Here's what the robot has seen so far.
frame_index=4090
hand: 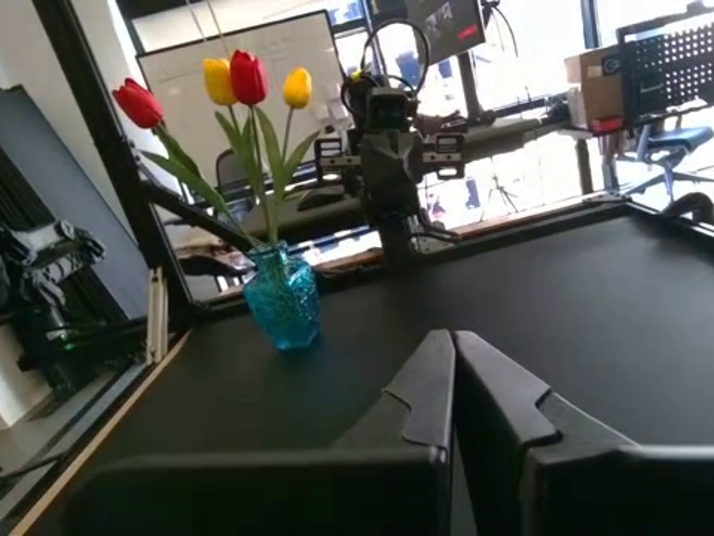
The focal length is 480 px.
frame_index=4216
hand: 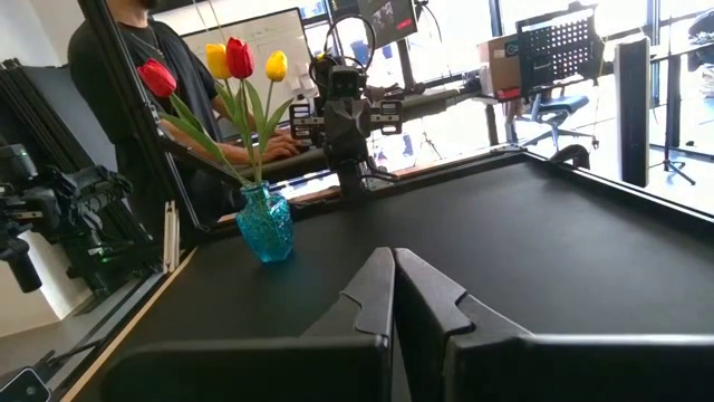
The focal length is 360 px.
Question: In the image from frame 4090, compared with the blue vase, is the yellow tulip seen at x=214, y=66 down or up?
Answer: Up

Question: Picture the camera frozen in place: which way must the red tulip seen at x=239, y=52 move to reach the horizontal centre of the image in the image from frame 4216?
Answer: Right

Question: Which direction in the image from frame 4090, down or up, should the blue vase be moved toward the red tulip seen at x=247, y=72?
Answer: Up

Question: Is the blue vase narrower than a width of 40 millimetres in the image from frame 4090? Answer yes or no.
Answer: No

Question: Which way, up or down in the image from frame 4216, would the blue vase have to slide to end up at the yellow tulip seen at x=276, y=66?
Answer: Up

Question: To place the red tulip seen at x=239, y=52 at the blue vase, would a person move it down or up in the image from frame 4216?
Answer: Down

